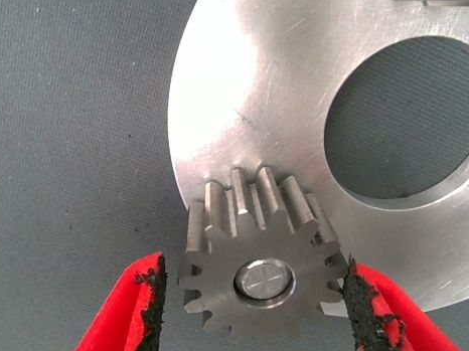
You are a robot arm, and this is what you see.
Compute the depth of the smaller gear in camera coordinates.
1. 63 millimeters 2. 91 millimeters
2. 91 millimeters
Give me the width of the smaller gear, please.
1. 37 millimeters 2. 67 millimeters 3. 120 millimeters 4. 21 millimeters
1. 37 millimeters
